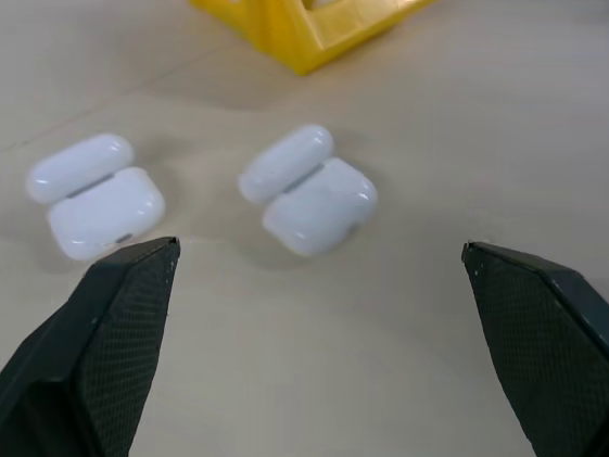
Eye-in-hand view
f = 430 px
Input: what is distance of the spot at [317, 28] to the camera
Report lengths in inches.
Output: approx. 9.5 inches
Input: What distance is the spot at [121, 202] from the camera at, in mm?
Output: approx. 198 millimeters
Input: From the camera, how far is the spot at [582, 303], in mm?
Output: approx. 68 millimeters
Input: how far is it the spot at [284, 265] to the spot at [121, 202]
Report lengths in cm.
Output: approx. 8.4 centimeters
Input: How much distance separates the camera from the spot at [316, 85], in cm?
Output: approx. 26.5 centimeters
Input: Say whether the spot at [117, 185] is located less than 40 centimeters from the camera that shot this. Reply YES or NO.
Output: YES
